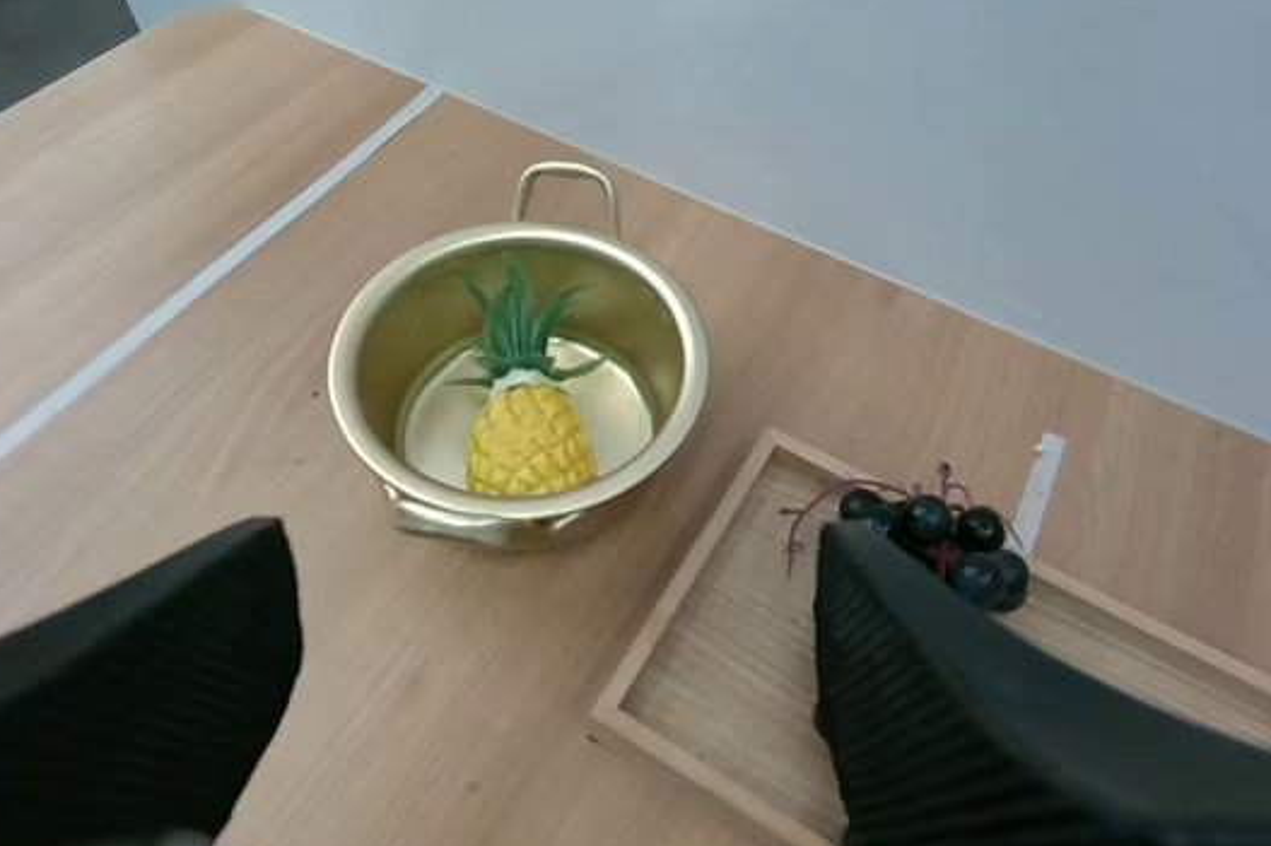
Fingers open to 8.8 cm. Is the golden pot near <401, 341> narrow enough for them? Reply YES or NO.
Answer: NO
Moving the golden pot near <401, 341> horizontally to reach the tray near <712, 690>: right or left?
Answer: right
If someone slid the tray near <712, 690> over to the pineapple, would it travel up or down in the frame?
Answer: up
To head to the tray near <712, 690>, should the golden pot near <401, 341> move down or up in the image?
Answer: down
